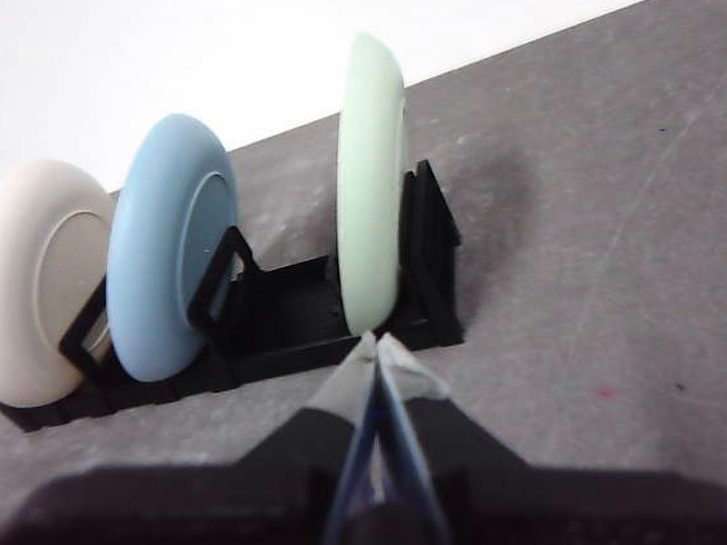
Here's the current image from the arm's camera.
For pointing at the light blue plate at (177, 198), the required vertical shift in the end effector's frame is down.
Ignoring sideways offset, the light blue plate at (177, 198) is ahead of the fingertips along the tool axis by 24 centimetres.
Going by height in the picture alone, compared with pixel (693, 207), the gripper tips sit lower.
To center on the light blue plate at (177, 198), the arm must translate left.
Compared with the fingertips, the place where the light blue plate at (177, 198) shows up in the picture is higher.
